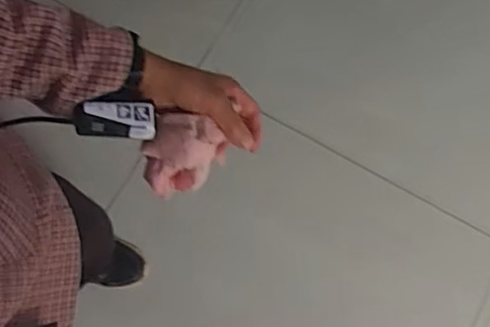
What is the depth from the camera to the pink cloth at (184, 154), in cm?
59.7
